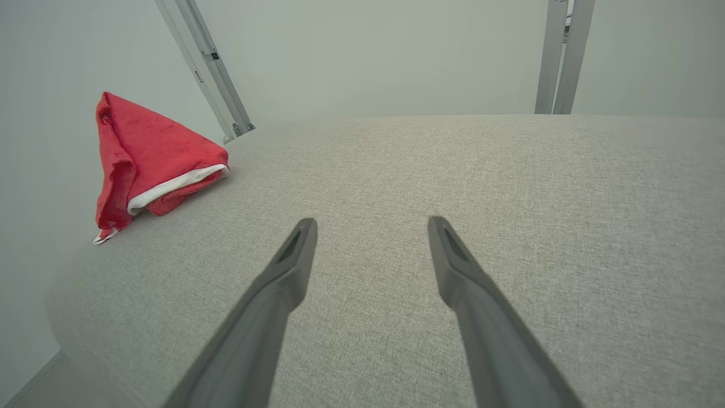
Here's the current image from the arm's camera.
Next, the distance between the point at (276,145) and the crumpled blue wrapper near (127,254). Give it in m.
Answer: No crumpled blue wrapper visible.
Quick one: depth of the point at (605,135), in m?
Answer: 0.298 m.
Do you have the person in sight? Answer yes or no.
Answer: No.
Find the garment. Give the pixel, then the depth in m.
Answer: (146,158), 0.363 m
